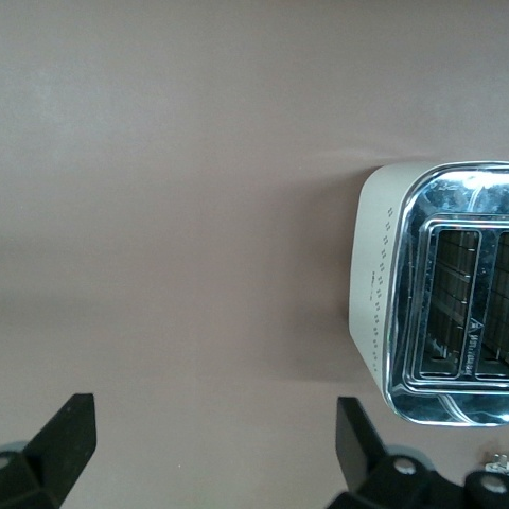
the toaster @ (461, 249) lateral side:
right
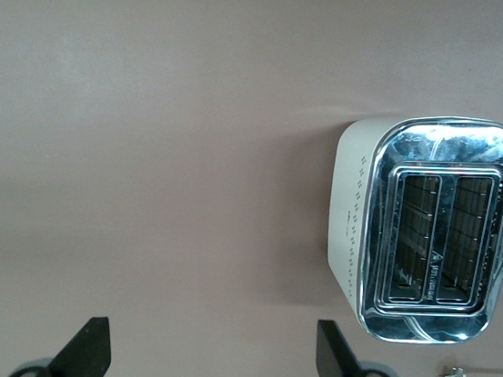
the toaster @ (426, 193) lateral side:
right
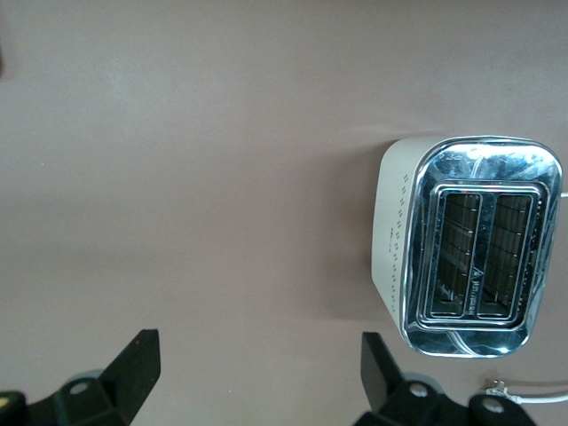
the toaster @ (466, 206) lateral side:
right
